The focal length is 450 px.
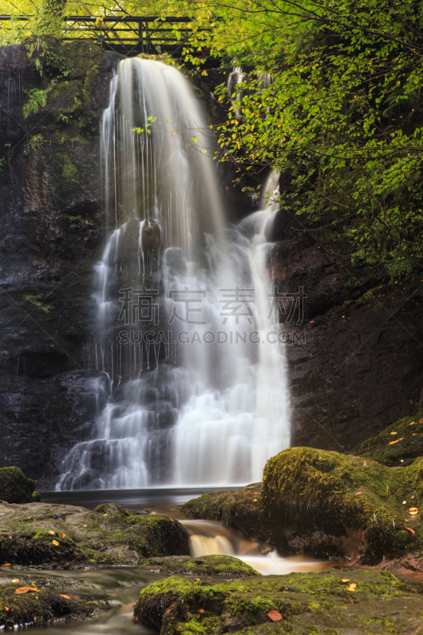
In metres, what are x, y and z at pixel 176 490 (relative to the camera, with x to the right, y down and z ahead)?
(-0.67, 3.31, 8.59)

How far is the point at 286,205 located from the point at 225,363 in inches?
206

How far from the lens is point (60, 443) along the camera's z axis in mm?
11047

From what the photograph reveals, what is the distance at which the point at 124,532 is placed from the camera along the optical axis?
163 inches

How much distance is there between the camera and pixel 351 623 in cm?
203

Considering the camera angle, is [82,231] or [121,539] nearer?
[121,539]

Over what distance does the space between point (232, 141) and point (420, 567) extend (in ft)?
24.7

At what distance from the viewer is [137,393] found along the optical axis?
11383mm

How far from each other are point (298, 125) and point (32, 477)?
9670mm

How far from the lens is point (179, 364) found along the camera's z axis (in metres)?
11.9

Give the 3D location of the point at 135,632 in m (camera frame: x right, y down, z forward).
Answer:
(-0.40, 1.64, 2.33)

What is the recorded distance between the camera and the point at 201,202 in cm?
1493

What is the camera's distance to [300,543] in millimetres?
4141

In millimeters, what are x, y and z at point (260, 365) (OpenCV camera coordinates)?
(1246, 1216, 11336)

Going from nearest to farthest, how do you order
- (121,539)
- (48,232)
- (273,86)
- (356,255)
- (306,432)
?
(121,539), (273,86), (306,432), (356,255), (48,232)

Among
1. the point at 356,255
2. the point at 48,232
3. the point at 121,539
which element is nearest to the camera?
the point at 121,539

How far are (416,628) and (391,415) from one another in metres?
7.28

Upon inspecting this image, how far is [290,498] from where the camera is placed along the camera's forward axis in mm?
4289

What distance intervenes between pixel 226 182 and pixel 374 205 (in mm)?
8980

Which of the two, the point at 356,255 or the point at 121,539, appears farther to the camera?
the point at 356,255

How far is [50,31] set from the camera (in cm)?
1554

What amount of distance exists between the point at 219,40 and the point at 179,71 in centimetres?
1038

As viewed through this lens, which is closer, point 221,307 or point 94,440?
point 94,440
